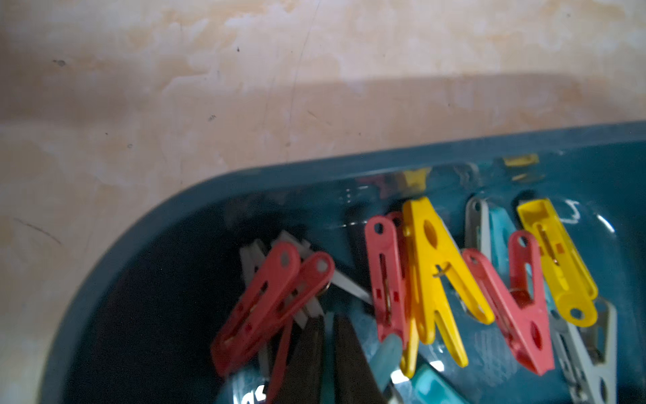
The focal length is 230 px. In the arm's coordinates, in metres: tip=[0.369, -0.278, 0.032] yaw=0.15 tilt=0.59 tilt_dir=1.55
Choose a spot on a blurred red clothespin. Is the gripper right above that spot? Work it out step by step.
Blurred red clothespin: at (273, 307)
Spot straight below the gripper: (326, 327)
Gap right in the picture ≈ -0.021 m
Gap up in the picture ≈ 0.011 m
Picture right, in the arm's axes = (cos(yaw), sin(yaw)) = (cos(0.15), sin(0.15)) = (0.989, 0.149)
Picture up, in the arm's axes = (-sin(yaw), cos(yaw)) = (-0.149, 0.989)
Move = gap right · picture right + gap up · picture up = -0.021 · (0.989, 0.149) + 0.011 · (-0.149, 0.989) = (-0.022, 0.008) m
New position = tip + move = (0.369, -0.278) + (-0.022, 0.008) = (0.347, -0.270) m
Length of the move = √((-0.022)² + 0.008²) = 0.023 m
Lined up (within 0.02 m)? 0.023 ≥ 0.02, so no
